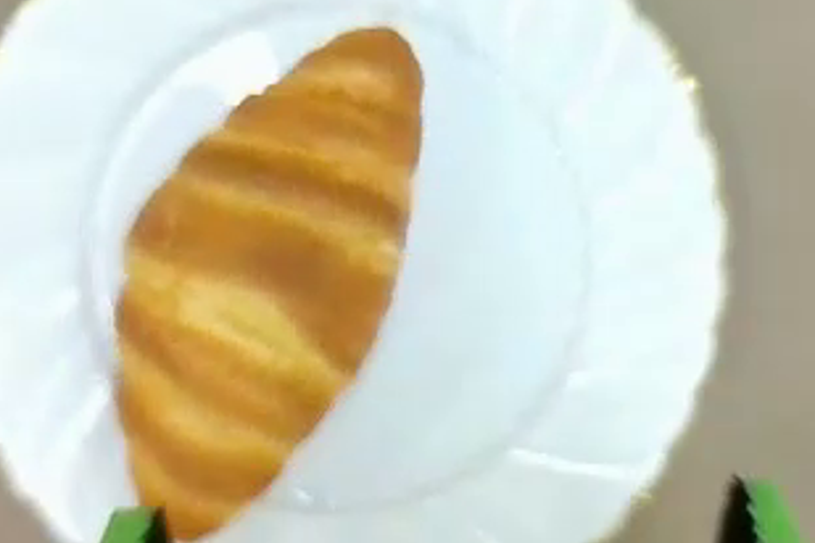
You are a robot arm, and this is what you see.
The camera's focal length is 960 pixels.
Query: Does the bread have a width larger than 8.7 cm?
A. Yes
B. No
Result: B
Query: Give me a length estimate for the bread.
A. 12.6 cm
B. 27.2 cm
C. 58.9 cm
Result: A
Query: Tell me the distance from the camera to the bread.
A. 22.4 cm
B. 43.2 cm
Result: A
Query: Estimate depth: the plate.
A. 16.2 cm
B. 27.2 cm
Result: B
